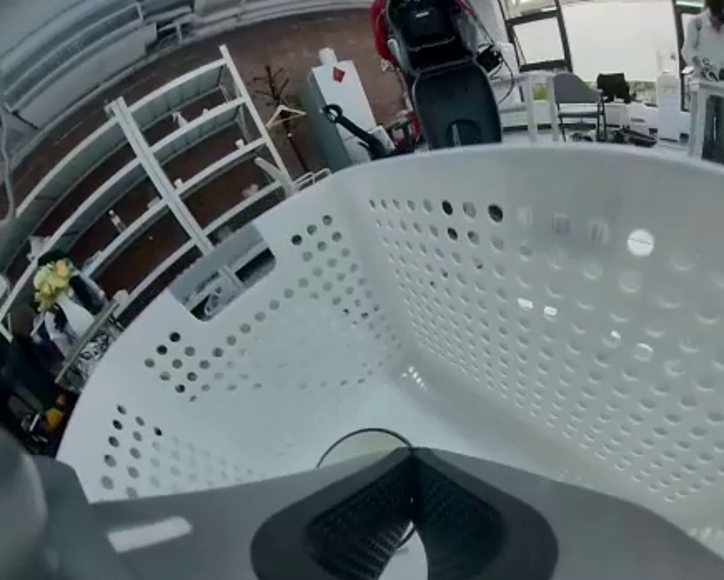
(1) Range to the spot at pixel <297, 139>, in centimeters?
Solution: That's 289.3 cm.
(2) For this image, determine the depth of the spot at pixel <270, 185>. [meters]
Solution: Roughly 2.564 m.
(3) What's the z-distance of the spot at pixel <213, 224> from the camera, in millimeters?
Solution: Close to 2328 mm.
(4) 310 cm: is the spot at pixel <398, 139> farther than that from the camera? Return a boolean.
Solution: False
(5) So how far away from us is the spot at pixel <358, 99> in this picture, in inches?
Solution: Close to 104.0 in.
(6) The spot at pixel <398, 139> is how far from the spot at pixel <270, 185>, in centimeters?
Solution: approx 136.4 cm
